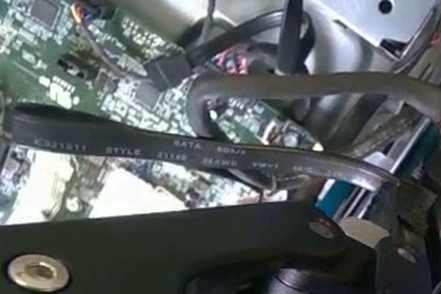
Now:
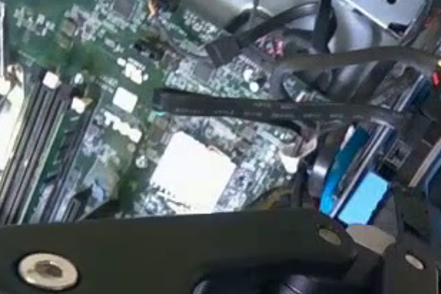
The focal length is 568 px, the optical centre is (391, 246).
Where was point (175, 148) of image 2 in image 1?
[115, 188]
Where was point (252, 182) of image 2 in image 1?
hidden
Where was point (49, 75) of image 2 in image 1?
out of view
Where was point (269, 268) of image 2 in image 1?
on the gripper
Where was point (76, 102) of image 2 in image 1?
out of view
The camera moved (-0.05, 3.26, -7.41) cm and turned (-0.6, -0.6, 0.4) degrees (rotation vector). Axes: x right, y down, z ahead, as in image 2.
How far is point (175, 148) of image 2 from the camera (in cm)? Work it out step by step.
Same point in image 1: (115, 188)
Lens distortion: small
Without the rotation = (115, 188) rotated by (0.6, 0.6, -0.4) degrees = (122, 184)
Parallax in x = 122 − 175 = -53 px
Pixels from centre = 122 − 391 = -269 px
Depth = (focal length × move right − pixels from centre × move ahead) ÷ parallax = (568 × (-0.05) − (-269) × (-7.41)) ÷ (-53) = (-28.4 − 1993.29) ÷ (-53) = -2021.69 ÷ (-53) = 38.1 cm
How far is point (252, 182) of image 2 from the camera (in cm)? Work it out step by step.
Same point in image 1: hidden, so can't triangulate
Depth ≈ 38.9 cm
